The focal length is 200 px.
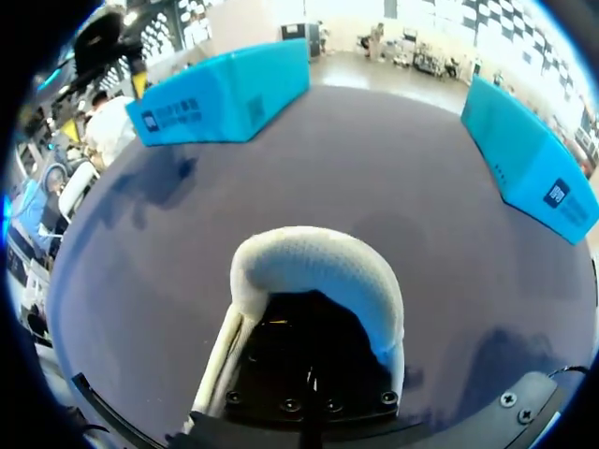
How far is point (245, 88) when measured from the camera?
0.21 meters

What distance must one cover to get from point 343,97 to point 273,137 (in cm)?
21.8

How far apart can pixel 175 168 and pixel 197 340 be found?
0.27 metres

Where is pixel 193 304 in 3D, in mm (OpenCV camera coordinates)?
(-107, 67, 145)

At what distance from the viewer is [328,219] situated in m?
0.19

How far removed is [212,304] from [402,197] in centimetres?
21.5

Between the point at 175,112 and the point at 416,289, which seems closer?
the point at 416,289

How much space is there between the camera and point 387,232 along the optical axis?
6.90 inches

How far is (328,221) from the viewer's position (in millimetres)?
184

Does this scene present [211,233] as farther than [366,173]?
No

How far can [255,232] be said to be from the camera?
0.598 ft

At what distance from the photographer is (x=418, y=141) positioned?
261mm

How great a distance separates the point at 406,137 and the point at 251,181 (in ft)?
0.80

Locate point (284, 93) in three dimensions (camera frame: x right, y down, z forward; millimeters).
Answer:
(-55, -270, 318)

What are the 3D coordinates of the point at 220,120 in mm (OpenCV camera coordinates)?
(-140, -167, 241)

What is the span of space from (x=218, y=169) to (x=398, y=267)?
247 millimetres

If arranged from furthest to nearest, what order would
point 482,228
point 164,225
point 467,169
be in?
point 467,169 → point 164,225 → point 482,228

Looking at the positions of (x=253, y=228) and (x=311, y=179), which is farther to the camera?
(x=311, y=179)

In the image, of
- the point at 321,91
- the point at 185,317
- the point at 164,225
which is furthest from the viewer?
the point at 321,91

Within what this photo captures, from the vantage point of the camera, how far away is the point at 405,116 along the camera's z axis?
314 millimetres

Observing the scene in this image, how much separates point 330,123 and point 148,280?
339 millimetres

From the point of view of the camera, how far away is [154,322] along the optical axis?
0.13 m

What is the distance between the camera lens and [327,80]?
0.47m
